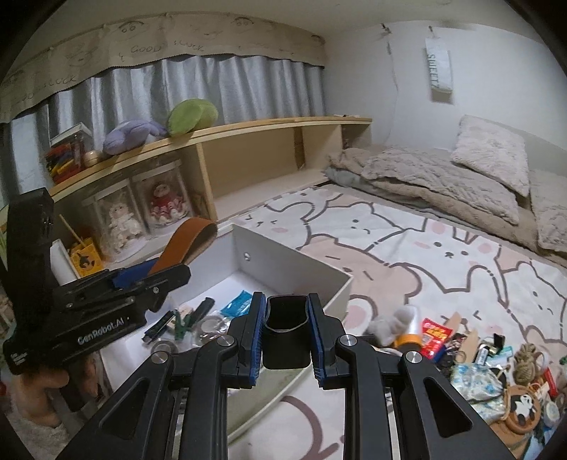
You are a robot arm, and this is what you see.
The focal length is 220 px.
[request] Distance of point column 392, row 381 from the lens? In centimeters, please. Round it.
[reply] ~6 centimeters
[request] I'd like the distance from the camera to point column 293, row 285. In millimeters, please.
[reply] ~371 millimeters
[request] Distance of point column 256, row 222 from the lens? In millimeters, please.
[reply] ~674 millimeters
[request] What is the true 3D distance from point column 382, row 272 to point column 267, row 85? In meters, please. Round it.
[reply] ~1.03 meters
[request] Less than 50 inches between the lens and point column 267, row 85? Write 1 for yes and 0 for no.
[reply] 1
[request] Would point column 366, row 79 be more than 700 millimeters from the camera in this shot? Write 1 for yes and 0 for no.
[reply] 1
